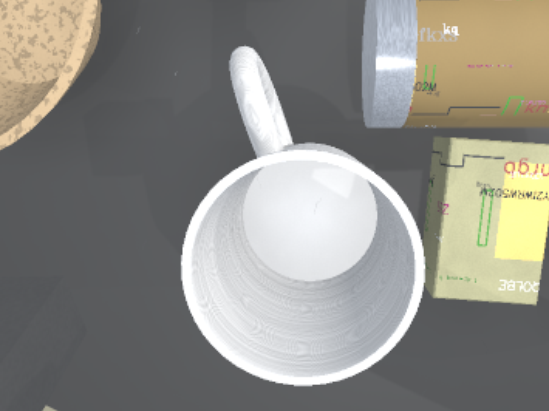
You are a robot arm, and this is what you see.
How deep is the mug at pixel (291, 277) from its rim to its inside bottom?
~0.094 meters
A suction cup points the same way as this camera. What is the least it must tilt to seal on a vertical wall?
~79°
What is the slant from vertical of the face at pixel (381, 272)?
~0°
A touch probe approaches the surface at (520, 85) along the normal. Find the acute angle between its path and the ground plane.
~60°
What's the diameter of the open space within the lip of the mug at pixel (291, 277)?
~0.071 meters
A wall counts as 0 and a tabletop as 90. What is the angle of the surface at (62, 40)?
~90°
